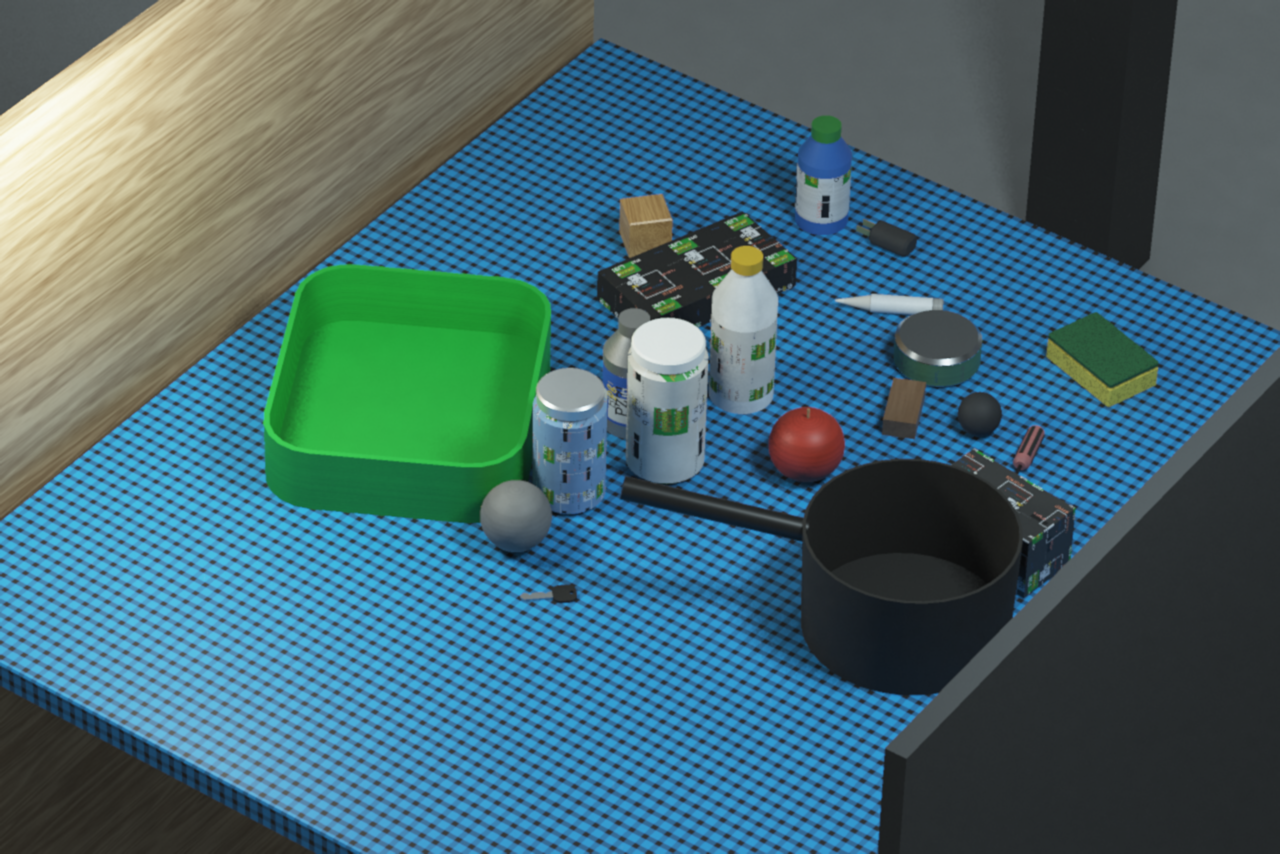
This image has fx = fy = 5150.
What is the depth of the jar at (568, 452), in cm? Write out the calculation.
True span ≈ 14.0 cm
Edge pixels: (568, 513), (570, 368)
Span in pixels = sqrt((570 - 568)^2 + (513 - 368)^2) = 145 px
Distance = focal length * true span / span in pixels = 5150 * 14.0 / 145 = 497.2 cm
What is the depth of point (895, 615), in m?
4.60
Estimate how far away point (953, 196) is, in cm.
523.8
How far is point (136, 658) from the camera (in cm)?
468.1
